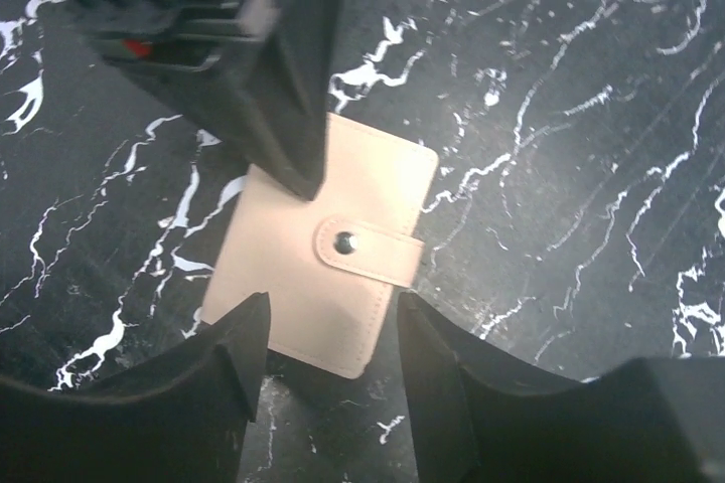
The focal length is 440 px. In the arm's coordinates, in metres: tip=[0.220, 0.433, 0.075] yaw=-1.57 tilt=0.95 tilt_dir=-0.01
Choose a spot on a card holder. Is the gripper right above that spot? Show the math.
Card holder: pixel (323, 252)
Going straight down, the gripper lands at: (317, 293)
Offset right in the image: about 0.003 m
Offset up in the image: about 0.019 m
Image right, in the arm's axes = (cos(yaw), sin(yaw)) = (cos(-1.57), sin(-1.57)) = (0.001, -1.000)
Image up, in the arm's axes = (-sin(yaw), cos(yaw)) = (1.000, 0.001)
Move = offset right * image right + offset up * image up = 0.003 * (0.001, -1.000) + 0.019 * (1.000, 0.001) = (0.019, -0.003) m
Target = tip + move = (0.220, 0.433) + (0.019, -0.003) = (0.239, 0.430) m
Length of the move = sqrt(0.019^2 + (-0.003)^2) = 0.019 m
Lined up (within 0.02 m)? 0.019 < 0.02, so yes
